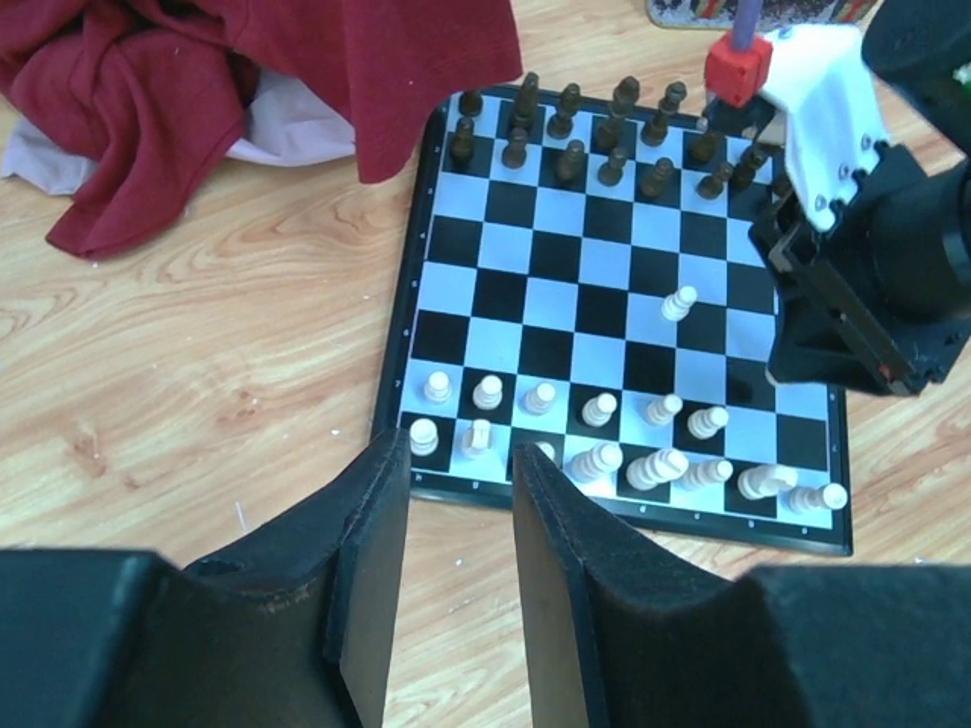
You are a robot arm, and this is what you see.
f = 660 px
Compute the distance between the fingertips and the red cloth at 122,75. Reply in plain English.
About 31.2 centimeters.

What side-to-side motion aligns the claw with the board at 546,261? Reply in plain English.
It's 4.9 centimeters right.

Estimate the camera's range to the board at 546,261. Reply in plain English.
About 40.8 centimeters.

